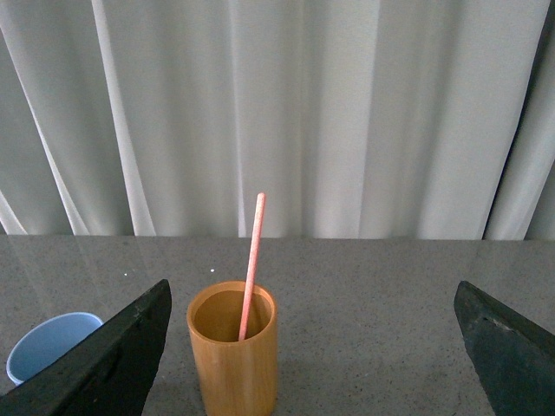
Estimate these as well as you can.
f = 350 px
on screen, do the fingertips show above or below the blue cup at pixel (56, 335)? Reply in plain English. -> The fingertips appear above the blue cup at pixel (56, 335) in the photo.
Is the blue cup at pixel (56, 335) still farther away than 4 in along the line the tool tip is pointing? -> yes
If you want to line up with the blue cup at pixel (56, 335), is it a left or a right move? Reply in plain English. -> In this image, the blue cup at pixel (56, 335) sits on the gripper's left.
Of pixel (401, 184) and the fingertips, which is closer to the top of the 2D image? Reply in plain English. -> Pixel (401, 184) is closer to the top edge than the fingertips.
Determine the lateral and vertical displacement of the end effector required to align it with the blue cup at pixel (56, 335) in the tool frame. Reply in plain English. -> The sideways and vertical offset from the gripper's axis to the blue cup at pixel (56, 335) is 9.1 in left and 8.3 in down.
